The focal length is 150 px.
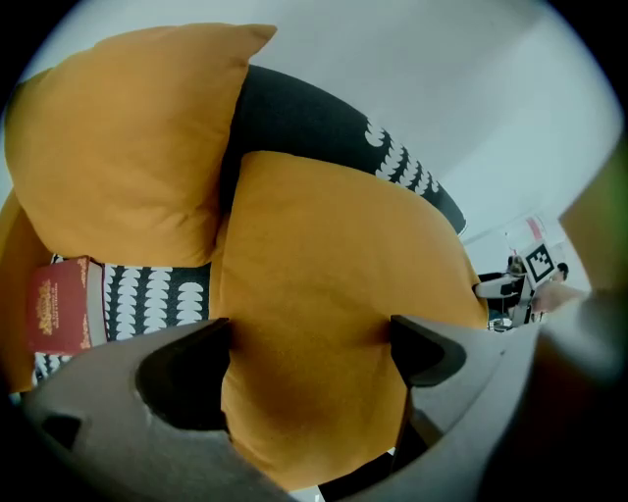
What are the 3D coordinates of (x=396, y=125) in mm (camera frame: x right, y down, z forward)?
(176, -267, 238)

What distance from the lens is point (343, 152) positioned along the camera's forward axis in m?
0.233

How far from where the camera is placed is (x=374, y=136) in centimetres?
23.0

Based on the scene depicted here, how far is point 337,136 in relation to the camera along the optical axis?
212 mm

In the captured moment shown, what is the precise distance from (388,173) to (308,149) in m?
0.182

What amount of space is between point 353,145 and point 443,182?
1.269 ft

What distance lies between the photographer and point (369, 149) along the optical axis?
0.791 ft

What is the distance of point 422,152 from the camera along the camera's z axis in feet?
0.954

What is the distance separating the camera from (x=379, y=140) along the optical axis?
9.30 inches

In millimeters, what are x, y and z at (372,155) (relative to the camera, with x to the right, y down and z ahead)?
(112, -183, 249)

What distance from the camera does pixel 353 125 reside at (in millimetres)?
210

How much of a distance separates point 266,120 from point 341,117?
0.123 meters

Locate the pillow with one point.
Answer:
(324, 295)

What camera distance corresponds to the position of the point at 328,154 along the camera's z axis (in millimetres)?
228
